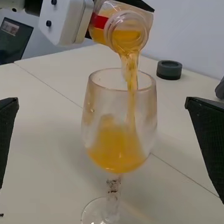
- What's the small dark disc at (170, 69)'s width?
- 6.1 centimeters
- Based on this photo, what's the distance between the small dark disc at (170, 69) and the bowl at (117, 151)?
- 48.3 centimeters
